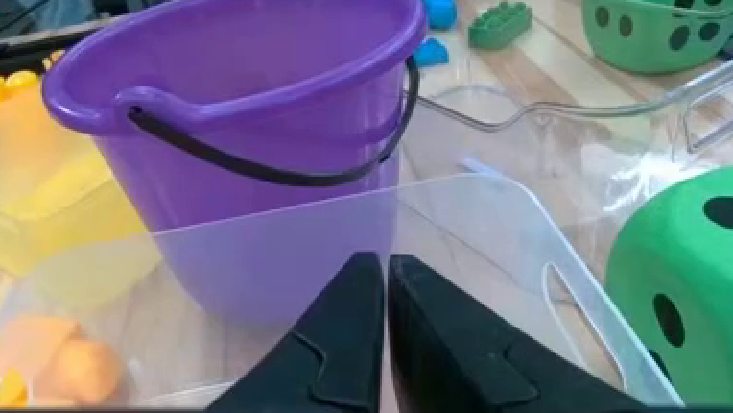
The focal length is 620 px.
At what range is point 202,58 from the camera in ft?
1.114

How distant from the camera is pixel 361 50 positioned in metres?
0.311

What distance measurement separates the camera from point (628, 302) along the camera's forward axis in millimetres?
233

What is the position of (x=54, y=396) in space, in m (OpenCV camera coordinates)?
(-0.133, 0.081, 0.259)

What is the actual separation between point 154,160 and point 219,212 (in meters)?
0.034

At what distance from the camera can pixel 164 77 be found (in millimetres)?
328

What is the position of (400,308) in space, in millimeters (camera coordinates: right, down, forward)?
(5, 14, 89)

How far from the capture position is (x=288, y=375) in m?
0.064

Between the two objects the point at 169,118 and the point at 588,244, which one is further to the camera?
the point at 588,244

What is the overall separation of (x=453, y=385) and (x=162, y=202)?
19.5 centimetres

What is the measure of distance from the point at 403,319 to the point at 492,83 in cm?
43.8

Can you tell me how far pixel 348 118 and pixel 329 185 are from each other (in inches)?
1.04

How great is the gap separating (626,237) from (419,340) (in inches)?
6.81

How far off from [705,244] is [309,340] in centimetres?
17.6

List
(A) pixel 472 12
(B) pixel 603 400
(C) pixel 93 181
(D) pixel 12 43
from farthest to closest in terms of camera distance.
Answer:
1. (D) pixel 12 43
2. (A) pixel 472 12
3. (C) pixel 93 181
4. (B) pixel 603 400

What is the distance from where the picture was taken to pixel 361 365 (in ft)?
0.218

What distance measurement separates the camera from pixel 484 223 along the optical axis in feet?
0.854

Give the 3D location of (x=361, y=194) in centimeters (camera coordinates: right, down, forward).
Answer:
(-0.2, -0.5, 24.0)

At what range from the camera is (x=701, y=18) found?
0.452 metres

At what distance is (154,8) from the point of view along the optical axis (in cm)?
32.7

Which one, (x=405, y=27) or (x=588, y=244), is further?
(x=588, y=244)

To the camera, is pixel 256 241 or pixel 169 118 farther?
pixel 256 241

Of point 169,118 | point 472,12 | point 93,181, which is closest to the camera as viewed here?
point 169,118
